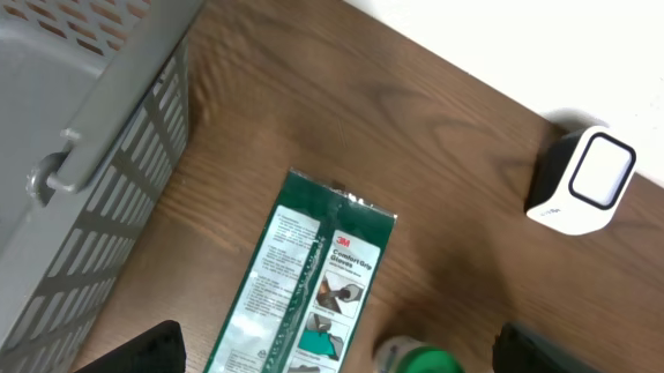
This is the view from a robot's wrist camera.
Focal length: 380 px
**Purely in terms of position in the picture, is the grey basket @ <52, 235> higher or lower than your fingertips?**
Higher.

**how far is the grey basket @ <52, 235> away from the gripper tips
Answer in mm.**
133 millimetres.

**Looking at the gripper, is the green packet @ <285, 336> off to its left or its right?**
Left.

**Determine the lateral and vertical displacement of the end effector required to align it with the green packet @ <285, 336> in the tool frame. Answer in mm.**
Left by 55 millimetres, then down by 222 millimetres.

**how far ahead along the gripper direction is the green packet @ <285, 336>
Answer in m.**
0.224 metres.

